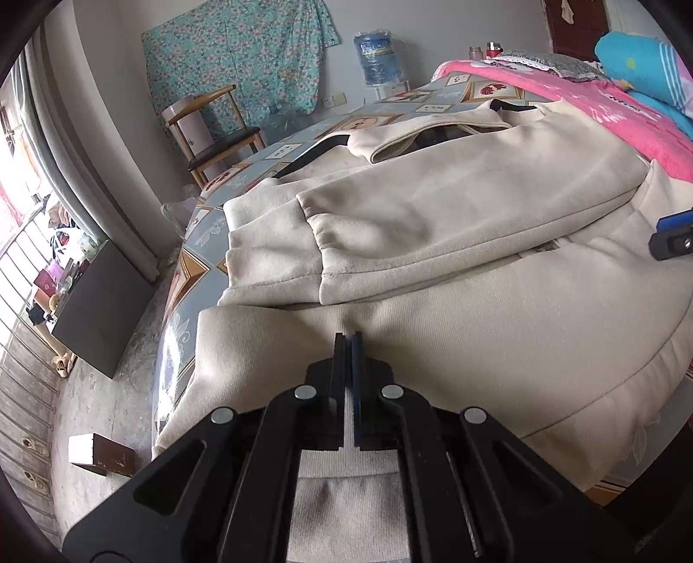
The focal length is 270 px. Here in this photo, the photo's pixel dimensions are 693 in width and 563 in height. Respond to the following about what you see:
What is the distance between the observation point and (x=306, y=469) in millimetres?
103

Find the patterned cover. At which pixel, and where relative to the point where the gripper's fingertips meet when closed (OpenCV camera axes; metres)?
[191, 269], offset (-0.174, -0.045, 0.131)

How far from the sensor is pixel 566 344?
0.100 meters

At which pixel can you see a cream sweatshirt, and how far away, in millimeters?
(455,208), 181 millimeters

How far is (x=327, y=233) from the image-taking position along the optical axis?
0.187 meters

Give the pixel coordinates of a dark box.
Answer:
(100, 312)

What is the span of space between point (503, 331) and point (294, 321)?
0.116 m

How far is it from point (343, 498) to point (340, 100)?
82.25 inches

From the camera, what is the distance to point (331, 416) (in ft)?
0.243

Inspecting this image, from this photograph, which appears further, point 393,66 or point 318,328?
point 393,66

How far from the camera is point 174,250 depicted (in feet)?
4.694

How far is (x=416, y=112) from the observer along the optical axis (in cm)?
42.2

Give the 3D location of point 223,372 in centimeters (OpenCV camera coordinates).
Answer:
(-6.3, 4.7, 11.8)

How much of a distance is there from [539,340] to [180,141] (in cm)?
186.5

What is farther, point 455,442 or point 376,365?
point 376,365

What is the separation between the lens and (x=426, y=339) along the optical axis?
0.424 ft

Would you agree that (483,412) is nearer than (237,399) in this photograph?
Yes

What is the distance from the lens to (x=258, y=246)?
0.208 m

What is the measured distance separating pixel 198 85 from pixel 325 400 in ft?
6.915

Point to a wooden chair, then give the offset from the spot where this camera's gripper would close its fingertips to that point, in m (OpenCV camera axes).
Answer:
(217, 130), offset (-0.925, -1.085, 1.389)

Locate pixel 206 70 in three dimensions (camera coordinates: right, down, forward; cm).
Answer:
(-97.9, -144.5, 123.4)

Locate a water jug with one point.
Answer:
(377,56)

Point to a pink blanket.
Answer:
[607, 108]
